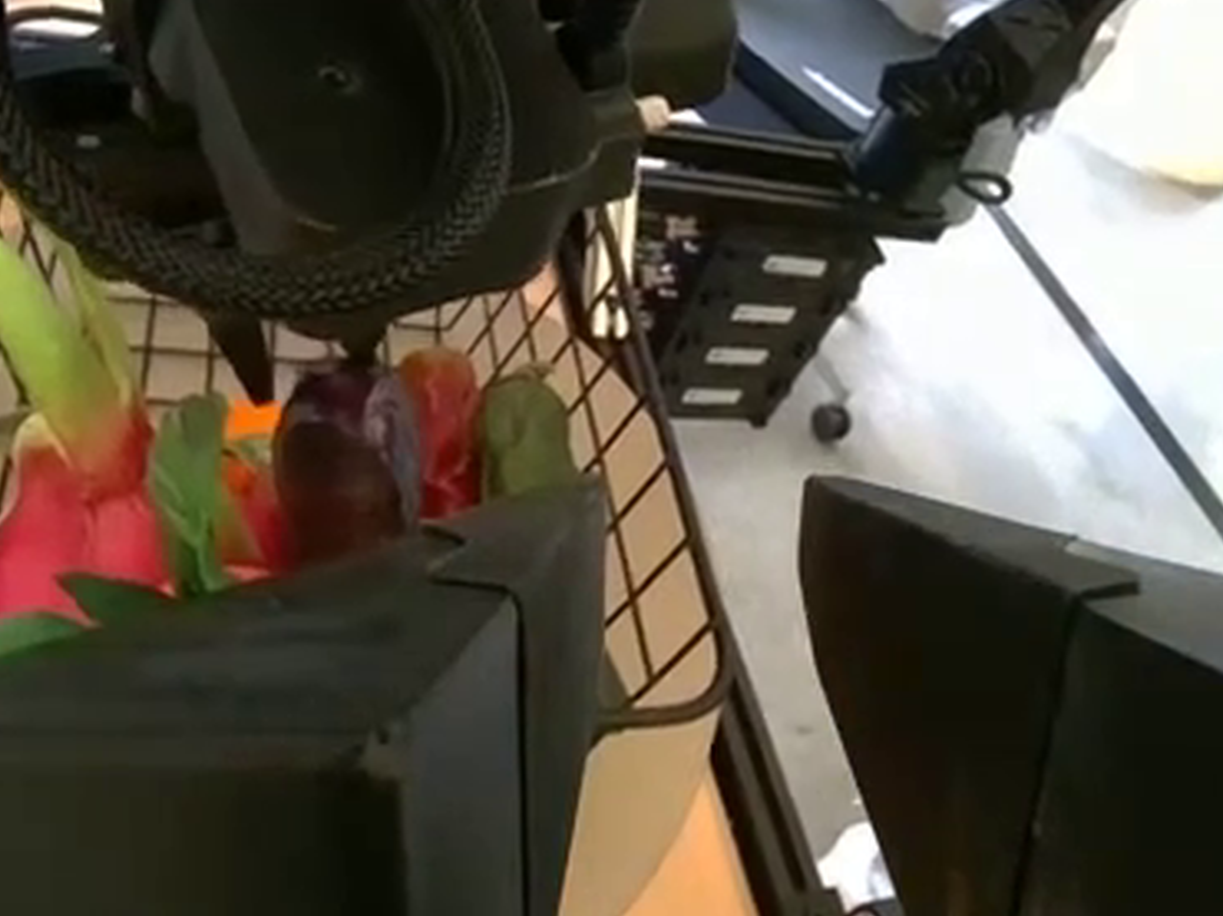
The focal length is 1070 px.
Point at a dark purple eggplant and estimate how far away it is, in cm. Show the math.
Pixel: (352, 434)
Endpoints: (276, 477), (417, 442)
Apparent span = sqrt((417 - 276)^2 + (477 - 442)^2) = 145 px
Actual span ≈ 3.4 cm
Distance from the camera = focal length * actual span / apparent span = 1070 * 3.4 / 145 = 25.1 cm
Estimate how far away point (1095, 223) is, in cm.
237.1
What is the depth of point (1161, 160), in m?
2.531
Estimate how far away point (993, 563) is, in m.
0.069
